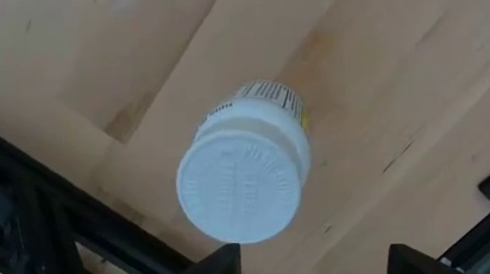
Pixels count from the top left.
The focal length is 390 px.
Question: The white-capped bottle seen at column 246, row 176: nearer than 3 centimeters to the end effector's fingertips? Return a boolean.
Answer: false

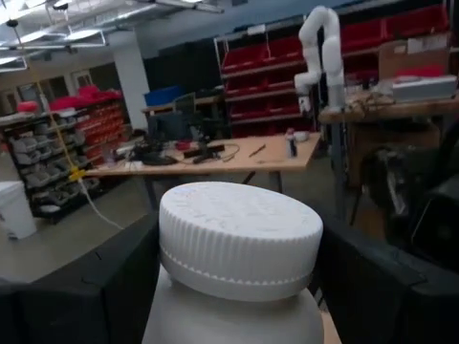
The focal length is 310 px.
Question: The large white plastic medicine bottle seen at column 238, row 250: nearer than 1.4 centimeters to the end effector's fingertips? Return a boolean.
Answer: false

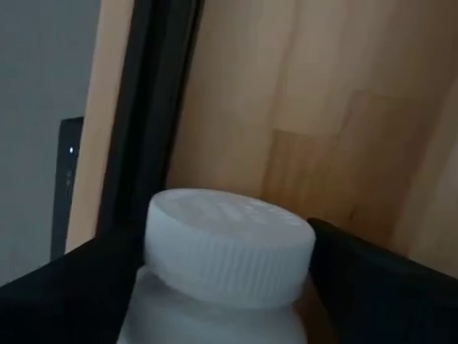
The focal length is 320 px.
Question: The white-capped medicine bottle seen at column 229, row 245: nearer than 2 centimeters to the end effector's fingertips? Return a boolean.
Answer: false

